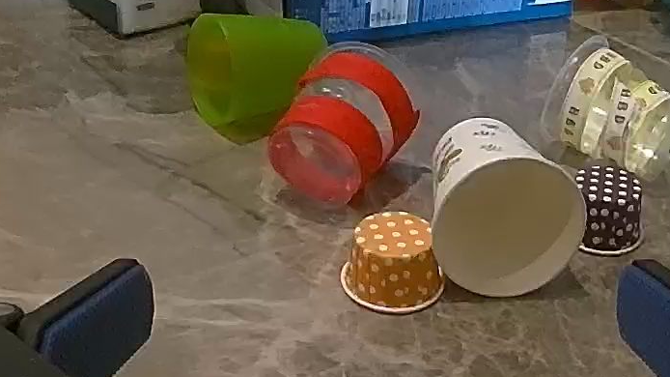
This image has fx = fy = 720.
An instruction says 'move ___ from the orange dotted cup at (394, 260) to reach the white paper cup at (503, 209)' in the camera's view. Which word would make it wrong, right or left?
left

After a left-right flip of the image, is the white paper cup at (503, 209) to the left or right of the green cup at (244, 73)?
left

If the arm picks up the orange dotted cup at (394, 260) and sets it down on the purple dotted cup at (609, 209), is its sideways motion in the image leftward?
no

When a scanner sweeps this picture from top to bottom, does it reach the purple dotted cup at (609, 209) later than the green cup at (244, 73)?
yes

